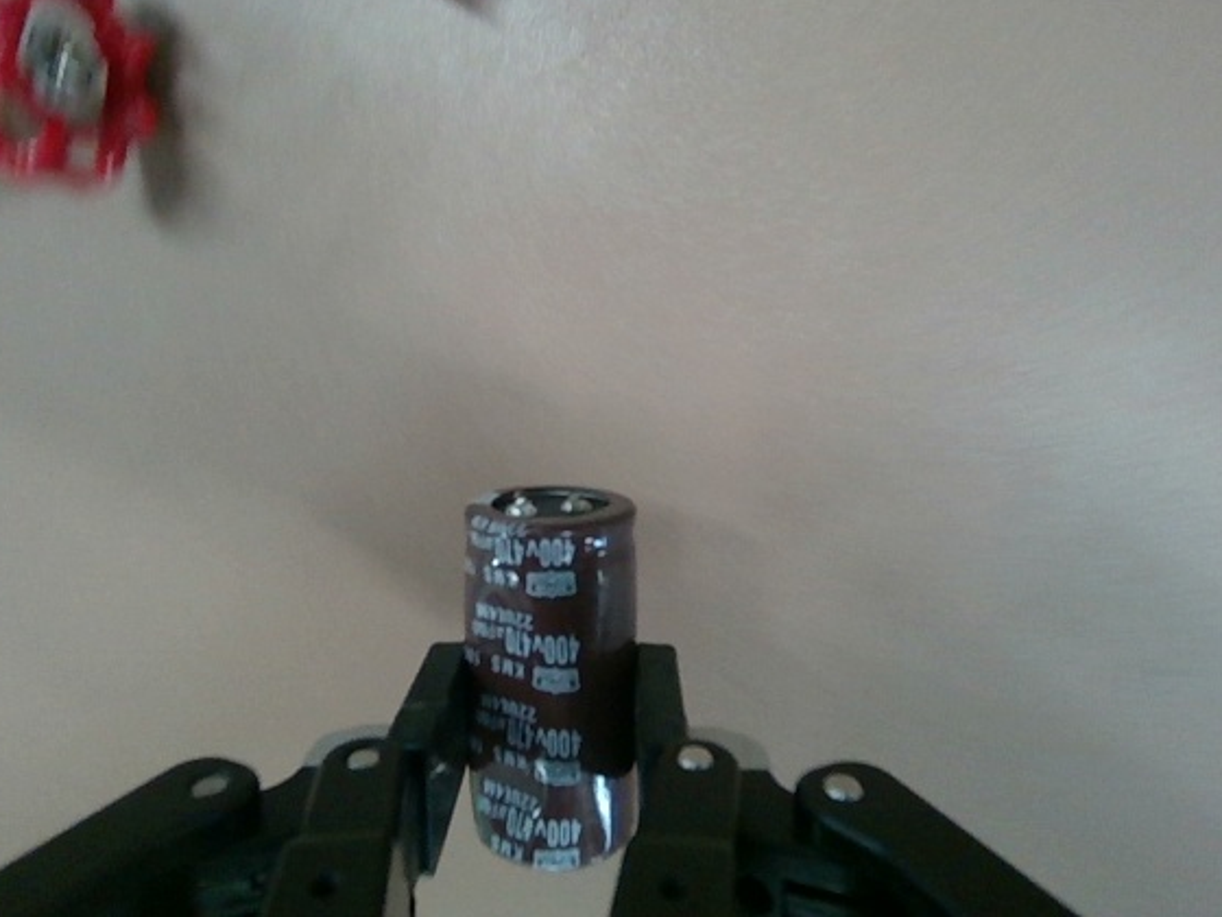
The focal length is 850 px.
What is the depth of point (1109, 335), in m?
0.185
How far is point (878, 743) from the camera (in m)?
0.209
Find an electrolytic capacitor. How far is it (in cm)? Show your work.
Location: (546, 699)
Opposite edges: (549, 485), (552, 869)
Apparent size = sqrt((552 - 549)^2 + (869 - 485)^2) = 384 px
True size ≈ 6.6 cm
Distance from the camera = focal length * true size / apparent size = 850 * 6.6 / 384 = 14.6 cm
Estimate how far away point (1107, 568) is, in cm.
19.4
